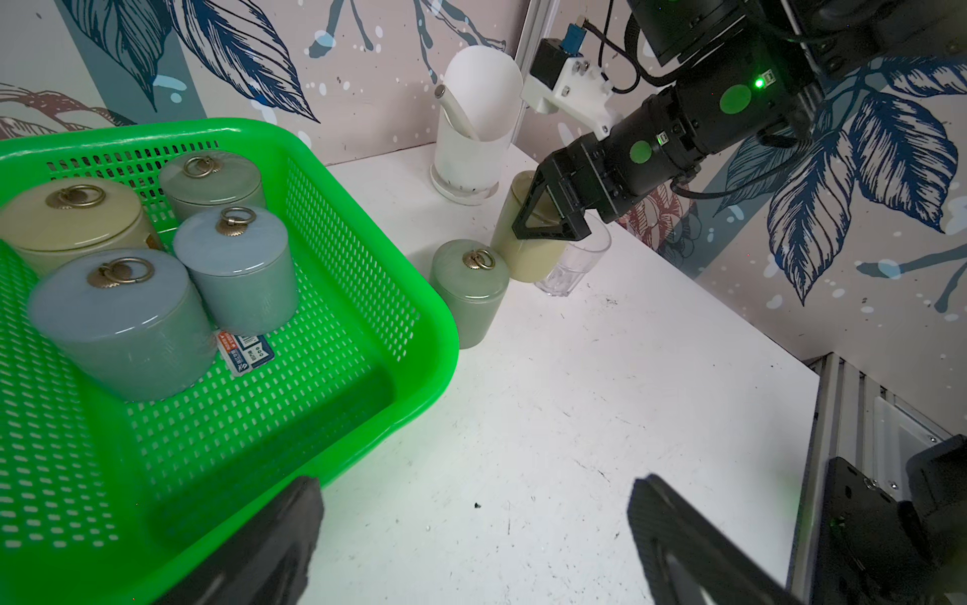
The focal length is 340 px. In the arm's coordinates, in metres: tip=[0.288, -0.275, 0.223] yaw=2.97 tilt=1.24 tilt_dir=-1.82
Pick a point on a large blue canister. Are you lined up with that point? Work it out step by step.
Large blue canister: at (120, 319)
Spot straight below the gripper: (406, 582)
Gap right in the picture ≈ -0.209 m
Gap up in the picture ≈ 0.111 m
Picture right, in the arm's axes = (cos(yaw), sin(yaw)) = (cos(2.97), sin(2.97)) = (-0.985, 0.171)
Picture up, in the arm's axes = (-sin(yaw), cos(yaw)) = (-0.171, -0.985)
Move = gap right × picture right + gap up × picture up = -0.209 × (-0.985, 0.171) + 0.111 × (-0.171, -0.985) = (0.187, -0.145) m
New position = tip + move = (0.288, -0.275) + (0.187, -0.145) = (0.475, -0.420) m
Distance to move = √(0.187² + (-0.145)²) = 0.237 m
Lined up (within 0.02 m)? 0.237 ≥ 0.02, so no
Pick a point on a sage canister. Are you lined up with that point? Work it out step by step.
Sage canister: at (209, 183)
Spot straight below the gripper: (406, 582)
Gap right in the picture ≈ -0.224 m
Gap up in the picture ≈ 0.251 m
Picture right, in the arm's axes = (cos(yaw), sin(yaw)) = (cos(2.97), sin(2.97)) = (-0.985, 0.171)
Picture up, in the arm's axes = (-sin(yaw), cos(yaw)) = (-0.171, -0.985)
Move = gap right × picture right + gap up × picture up = -0.224 × (-0.985, 0.171) + 0.251 × (-0.171, -0.985) = (0.178, -0.286) m
New position = tip + move = (0.288, -0.275) + (0.178, -0.286) = (0.466, -0.561) m
Distance to move = √(0.178² + (-0.286)²) = 0.337 m
Lined up (within 0.02 m)? 0.337 ≥ 0.02, so no
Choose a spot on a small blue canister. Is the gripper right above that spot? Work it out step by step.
Small blue canister: at (235, 262)
Spot straight below the gripper: (406, 582)
Gap right in the picture ≈ -0.168 m
Gap up in the picture ≈ 0.172 m
Picture right, in the arm's axes = (cos(yaw), sin(yaw)) = (cos(2.97), sin(2.97)) = (-0.985, 0.171)
Picture up, in the arm's axes = (-sin(yaw), cos(yaw)) = (-0.171, -0.985)
Move = gap right × picture right + gap up × picture up = -0.168 × (-0.985, 0.171) + 0.172 × (-0.171, -0.985) = (0.136, -0.198) m
New position = tip + move = (0.288, -0.275) + (0.136, -0.198) = (0.424, -0.473) m
Distance to move = √(0.136² + (-0.198)²) = 0.240 m
Lined up (within 0.02 m)? 0.240 ≥ 0.02, so no
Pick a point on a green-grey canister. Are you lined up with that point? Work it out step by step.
Green-grey canister: at (468, 293)
Spot straight below the gripper: (406, 582)
Gap right in the picture ≈ 0.020 m
Gap up in the picture ≈ 0.189 m
Picture right, in the arm's axes = (cos(yaw), sin(yaw)) = (cos(2.97), sin(2.97)) = (-0.985, 0.171)
Picture up, in the arm's axes = (-sin(yaw), cos(yaw)) = (-0.171, -0.985)
Move = gap right × picture right + gap up × picture up = 0.020 × (-0.985, 0.171) + 0.189 × (-0.171, -0.985) = (-0.052, -0.183) m
New position = tip + move = (0.288, -0.275) + (-0.052, -0.183) = (0.236, -0.458) m
Distance to move = √((-0.052)² + (-0.183)²) = 0.190 m
Lined up (within 0.02 m)? 0.190 ≥ 0.02, so no
